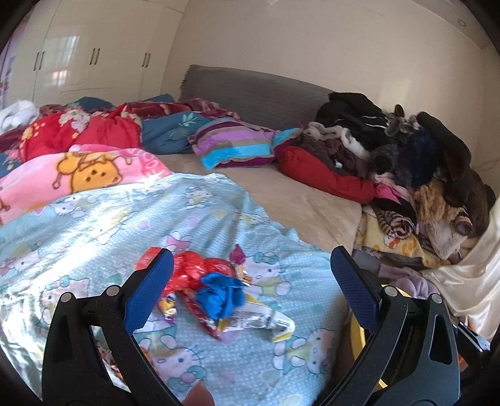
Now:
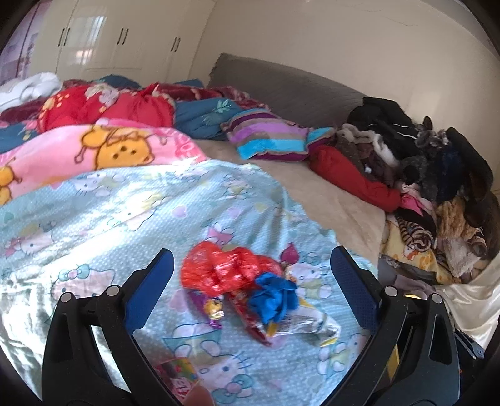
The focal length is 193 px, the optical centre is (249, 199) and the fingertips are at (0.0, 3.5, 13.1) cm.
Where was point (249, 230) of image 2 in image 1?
[206, 236]
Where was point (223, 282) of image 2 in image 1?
[170, 282]
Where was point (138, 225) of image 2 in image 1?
[107, 239]
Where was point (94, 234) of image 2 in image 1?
[72, 250]
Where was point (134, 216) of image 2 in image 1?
[104, 231]
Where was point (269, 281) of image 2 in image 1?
[215, 280]
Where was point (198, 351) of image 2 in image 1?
[157, 344]
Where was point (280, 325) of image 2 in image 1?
[229, 321]
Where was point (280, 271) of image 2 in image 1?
[231, 271]
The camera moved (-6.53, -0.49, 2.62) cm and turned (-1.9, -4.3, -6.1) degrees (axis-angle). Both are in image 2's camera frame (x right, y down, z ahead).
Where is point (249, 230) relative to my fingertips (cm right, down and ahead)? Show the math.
In image 1: (206, 236)
Lens distortion: too large to triangulate
Depth by eye ≈ 36.2 cm
Right of the camera = (x − centre x) × depth / focal length = (249 − 249) × 36.2 / 193 = 0.0 cm
Down from the camera = (y − centre y) × depth / focal length = (230 − 199) × 36.2 / 193 = 5.8 cm
From the fingertips = (right, down, depth) − fingertips = (0.0, 5.8, 36.2) − (0.0, 3.5, 13.1) = (0.0, 2.3, 23.1) cm
Between the fingers? no
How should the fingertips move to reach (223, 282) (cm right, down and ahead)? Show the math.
In image 1: (170, 282)
Lens distortion: too large to triangulate
Depth by eye ≈ 19.7 cm
Right of the camera ≈ -2.9 cm
Down from the camera ≈ 9.2 cm
From the fingertips = (right, down, depth) − fingertips = (-2.9, 9.2, 19.7) − (0.0, 3.5, 13.1) = (-2.9, 5.7, 6.6) cm
Between the fingers? no
